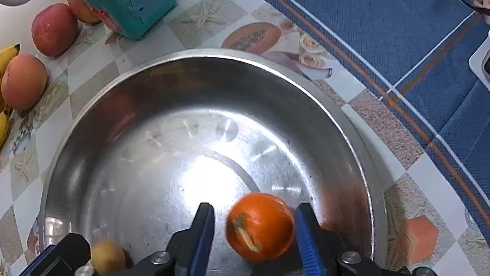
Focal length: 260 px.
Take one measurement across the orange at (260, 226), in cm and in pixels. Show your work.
Real size ≈ 3.4 cm
Edges: (260, 191), (260, 262)
Size in the image = 262 - 191 = 71 px
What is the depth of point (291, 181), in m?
0.154
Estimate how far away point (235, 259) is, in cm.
14.5
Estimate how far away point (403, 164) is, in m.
0.145
